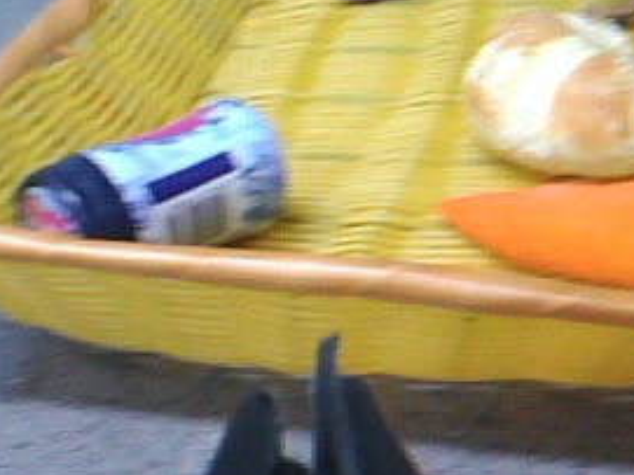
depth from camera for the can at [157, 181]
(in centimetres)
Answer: Roughly 36.1 centimetres.
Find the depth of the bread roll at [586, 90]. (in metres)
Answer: Roughly 0.403 metres.
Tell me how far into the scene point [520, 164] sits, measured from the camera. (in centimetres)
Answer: Roughly 42.5 centimetres.
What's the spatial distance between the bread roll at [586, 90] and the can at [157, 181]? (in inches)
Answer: Roughly 6.1 inches.
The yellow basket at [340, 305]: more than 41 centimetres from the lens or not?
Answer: No.
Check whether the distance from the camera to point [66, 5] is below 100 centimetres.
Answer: Yes.
